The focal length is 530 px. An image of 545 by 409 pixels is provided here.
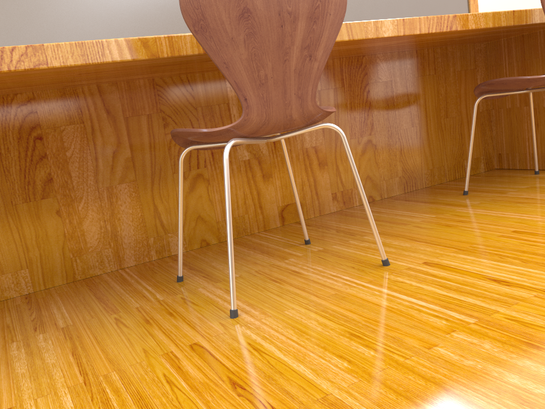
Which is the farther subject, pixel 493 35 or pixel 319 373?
pixel 493 35

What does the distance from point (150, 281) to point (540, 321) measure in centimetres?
98

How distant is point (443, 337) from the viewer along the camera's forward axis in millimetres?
868

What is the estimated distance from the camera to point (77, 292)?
146 cm

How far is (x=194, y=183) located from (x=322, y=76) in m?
0.62

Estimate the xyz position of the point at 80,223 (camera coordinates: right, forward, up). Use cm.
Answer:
(-57, 158, -6)

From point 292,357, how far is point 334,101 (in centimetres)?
127

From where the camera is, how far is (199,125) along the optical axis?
1.73 metres

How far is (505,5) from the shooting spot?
3035 millimetres

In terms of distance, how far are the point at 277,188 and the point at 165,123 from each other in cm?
46

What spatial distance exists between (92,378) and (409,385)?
0.54m

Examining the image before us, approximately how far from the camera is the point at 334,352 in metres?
0.87

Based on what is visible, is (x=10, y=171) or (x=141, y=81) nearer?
(x=10, y=171)

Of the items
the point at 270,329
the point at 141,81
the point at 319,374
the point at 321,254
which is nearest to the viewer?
the point at 319,374

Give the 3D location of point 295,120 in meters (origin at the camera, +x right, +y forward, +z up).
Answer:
(0.05, 1.19, 0.19)

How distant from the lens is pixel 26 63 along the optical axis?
108 centimetres

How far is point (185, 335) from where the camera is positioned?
3.43 ft

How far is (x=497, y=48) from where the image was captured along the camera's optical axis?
2263 millimetres

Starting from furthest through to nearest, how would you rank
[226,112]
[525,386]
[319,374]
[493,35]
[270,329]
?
1. [493,35]
2. [226,112]
3. [270,329]
4. [319,374]
5. [525,386]

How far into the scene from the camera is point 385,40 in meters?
1.58

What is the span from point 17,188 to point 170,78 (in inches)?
21.9

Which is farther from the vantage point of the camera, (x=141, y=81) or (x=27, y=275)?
(x=141, y=81)

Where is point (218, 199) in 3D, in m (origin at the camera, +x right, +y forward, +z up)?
(-0.18, 1.78, 0.02)
